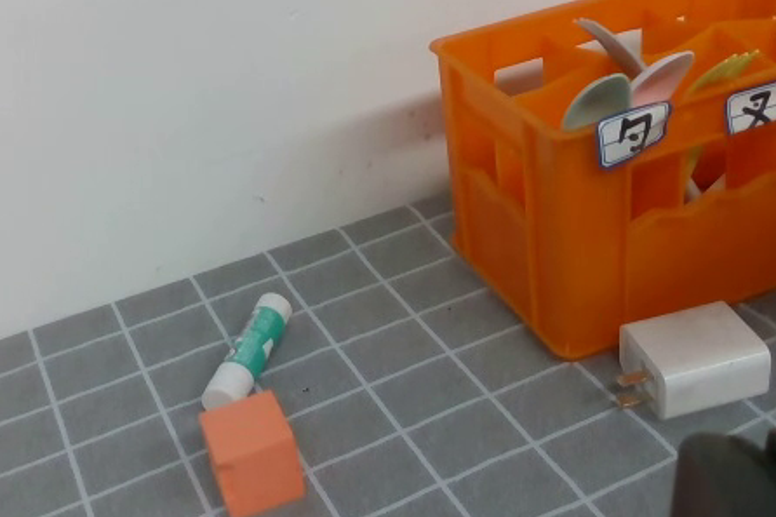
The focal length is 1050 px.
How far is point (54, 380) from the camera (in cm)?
57.6
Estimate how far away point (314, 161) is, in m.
0.649
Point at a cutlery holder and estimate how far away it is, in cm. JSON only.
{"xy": [681, 161], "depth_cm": 51.0}
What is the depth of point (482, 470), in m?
0.480
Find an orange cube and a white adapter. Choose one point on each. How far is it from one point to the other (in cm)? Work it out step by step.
Orange cube: at (253, 453), depth ≈ 45.9 cm
White adapter: at (696, 357), depth ≈ 48.7 cm
Difference in the image plane ≈ 20.6 cm
Depth difference = 48.7 - 45.9 = 2.8 cm
Total distance = sqrt(difference in the image plane^2 + depth difference^2) = sqrt(20.6^2 + 2.8^2) = 20.8 cm
